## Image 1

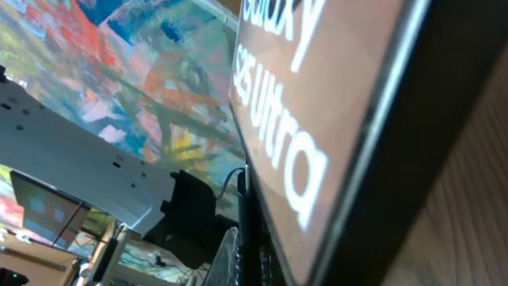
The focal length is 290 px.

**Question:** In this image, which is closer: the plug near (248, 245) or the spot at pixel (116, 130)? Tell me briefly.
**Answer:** The plug near (248, 245), it seems.

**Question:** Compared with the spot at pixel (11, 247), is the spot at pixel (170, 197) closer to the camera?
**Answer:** yes

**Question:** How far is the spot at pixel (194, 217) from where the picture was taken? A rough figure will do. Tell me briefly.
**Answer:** About 34 centimetres.

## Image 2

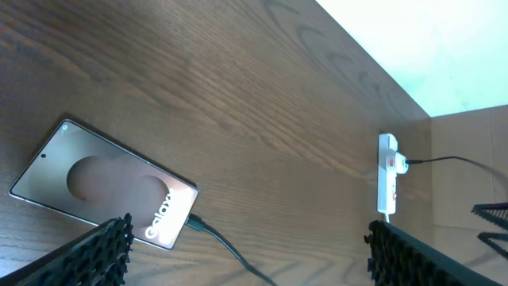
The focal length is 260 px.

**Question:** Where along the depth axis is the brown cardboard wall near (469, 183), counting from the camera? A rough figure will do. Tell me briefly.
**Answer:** Roughly 88 centimetres.

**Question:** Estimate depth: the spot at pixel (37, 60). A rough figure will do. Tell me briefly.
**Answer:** Approximately 24 centimetres.

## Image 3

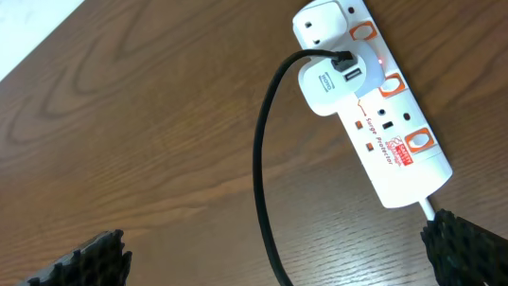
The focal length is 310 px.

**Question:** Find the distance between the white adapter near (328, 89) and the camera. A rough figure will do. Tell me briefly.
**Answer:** Depth: 25 centimetres.

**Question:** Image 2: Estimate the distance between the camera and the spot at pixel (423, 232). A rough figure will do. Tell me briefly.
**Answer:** Approximately 86 centimetres.

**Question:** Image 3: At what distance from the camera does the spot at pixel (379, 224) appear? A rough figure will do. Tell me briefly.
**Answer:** Around 30 centimetres.

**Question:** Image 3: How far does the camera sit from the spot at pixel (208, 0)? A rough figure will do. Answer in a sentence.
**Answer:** The depth is 36 centimetres.

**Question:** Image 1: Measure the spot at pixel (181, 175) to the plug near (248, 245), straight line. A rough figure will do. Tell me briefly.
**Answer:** 27 centimetres or so.

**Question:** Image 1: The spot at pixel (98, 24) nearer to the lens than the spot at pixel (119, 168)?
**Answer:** no

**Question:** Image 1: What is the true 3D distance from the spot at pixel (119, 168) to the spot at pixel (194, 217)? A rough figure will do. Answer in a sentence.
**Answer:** That's roughly 10 centimetres.

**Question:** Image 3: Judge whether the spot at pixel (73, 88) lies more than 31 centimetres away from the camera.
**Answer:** yes

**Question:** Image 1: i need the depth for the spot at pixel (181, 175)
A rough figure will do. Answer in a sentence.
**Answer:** It's about 34 centimetres away.

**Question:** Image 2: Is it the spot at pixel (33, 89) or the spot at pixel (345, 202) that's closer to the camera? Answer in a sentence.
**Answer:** Pretty sure it's the spot at pixel (33, 89).

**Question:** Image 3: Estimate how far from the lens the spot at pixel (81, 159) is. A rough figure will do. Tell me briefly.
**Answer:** Roughly 48 centimetres from the viewpoint.

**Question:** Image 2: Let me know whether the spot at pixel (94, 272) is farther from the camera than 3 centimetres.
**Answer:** yes

